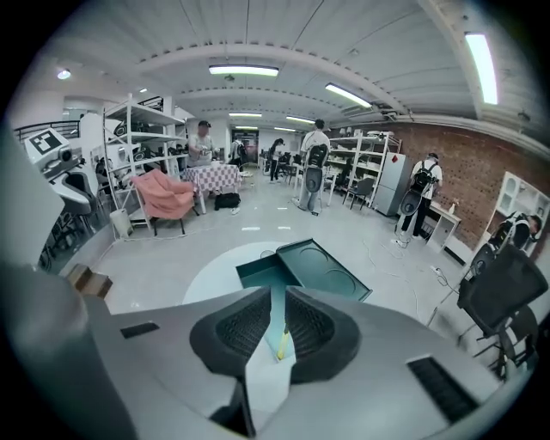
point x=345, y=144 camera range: 4512 mm
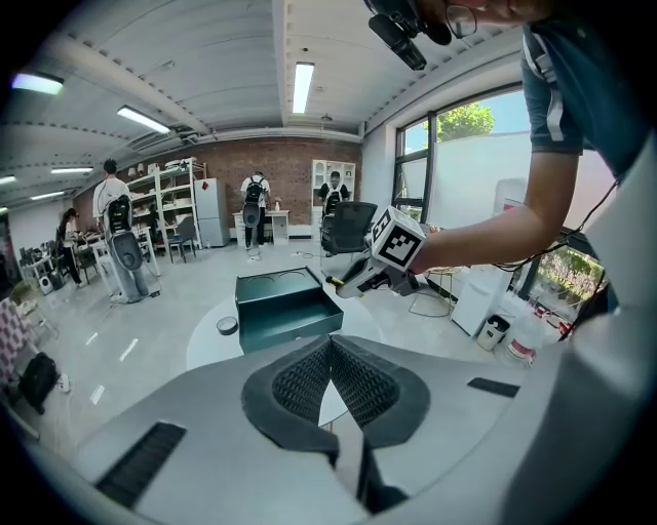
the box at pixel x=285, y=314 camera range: 425 mm
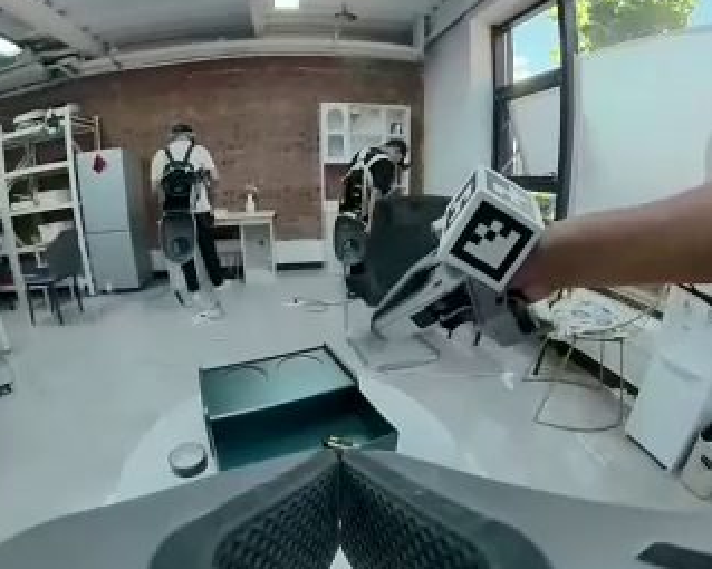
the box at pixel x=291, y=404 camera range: 497 mm
